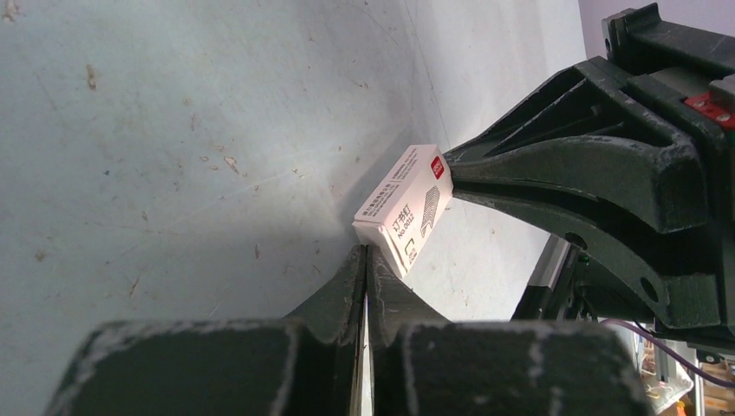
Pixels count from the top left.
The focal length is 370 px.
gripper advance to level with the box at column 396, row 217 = 0.009 m
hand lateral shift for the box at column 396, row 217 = 0.012 m right
